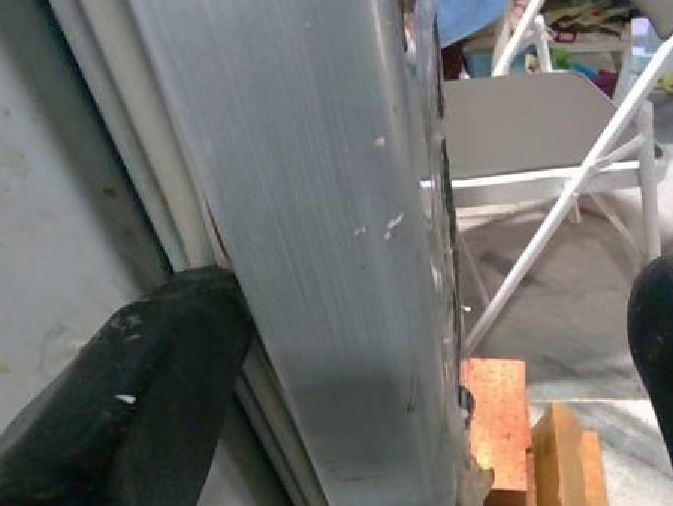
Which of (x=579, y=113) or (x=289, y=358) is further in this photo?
(x=579, y=113)

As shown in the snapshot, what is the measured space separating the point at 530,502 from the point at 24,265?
0.736 metres

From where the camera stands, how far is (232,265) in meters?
0.090

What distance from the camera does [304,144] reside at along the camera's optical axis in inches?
3.06

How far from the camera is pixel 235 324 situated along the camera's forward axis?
94 mm

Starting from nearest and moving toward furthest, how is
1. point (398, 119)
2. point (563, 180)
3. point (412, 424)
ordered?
point (398, 119)
point (412, 424)
point (563, 180)

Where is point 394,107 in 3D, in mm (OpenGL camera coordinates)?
(7, 19, -78)

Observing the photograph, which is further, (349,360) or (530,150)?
(530,150)

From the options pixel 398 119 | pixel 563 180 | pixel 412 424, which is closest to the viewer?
pixel 398 119

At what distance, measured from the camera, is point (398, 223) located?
8.5cm

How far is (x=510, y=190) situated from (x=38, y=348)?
77.5 centimetres

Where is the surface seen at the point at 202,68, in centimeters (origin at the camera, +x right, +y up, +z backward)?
(-1.5, 2.2, -7.4)

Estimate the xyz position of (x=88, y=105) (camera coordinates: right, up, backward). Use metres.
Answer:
(-0.033, 0.020, -0.087)

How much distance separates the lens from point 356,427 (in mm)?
109

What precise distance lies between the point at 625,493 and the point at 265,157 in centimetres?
92.4

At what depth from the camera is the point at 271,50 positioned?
7.2cm

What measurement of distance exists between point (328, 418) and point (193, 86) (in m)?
0.061

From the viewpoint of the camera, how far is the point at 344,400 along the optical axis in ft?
0.344

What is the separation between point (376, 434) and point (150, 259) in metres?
0.049

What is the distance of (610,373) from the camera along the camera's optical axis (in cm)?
96.9

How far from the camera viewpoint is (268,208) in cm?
8.3

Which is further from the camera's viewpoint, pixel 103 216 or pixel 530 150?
pixel 530 150
